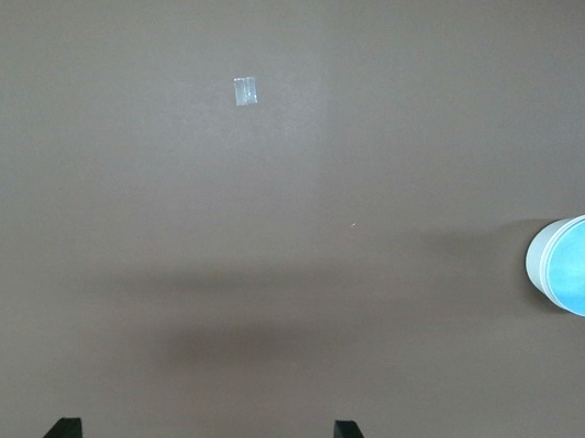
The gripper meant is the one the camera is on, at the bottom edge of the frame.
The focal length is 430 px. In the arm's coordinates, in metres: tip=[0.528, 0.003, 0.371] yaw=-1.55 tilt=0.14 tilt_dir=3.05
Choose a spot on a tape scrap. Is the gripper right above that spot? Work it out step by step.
Tape scrap: at (246, 91)
Going straight down, the gripper lands at: (232, 249)
Gap right in the picture ≈ 0.022 m
Gap up in the picture ≈ 0.184 m
Picture right, in the arm's axes = (cos(yaw), sin(yaw)) = (cos(-1.55), sin(-1.55)) = (0.021, -1.000)
Picture up, in the arm's axes = (-sin(yaw), cos(yaw)) = (1.000, 0.021)
Move = gap right · picture right + gap up · picture up = 0.022 · (0.021, -1.000) + 0.184 · (1.000, 0.021) = (0.184, -0.018) m
Target = tip + move = (0.528, 0.003) + (0.184, -0.018) = (0.712, -0.015) m
Distance to move = √(0.184² + (-0.018)²) = 0.185 m
Lined up (within 0.02 m)? 0.185 ≥ 0.02, so no
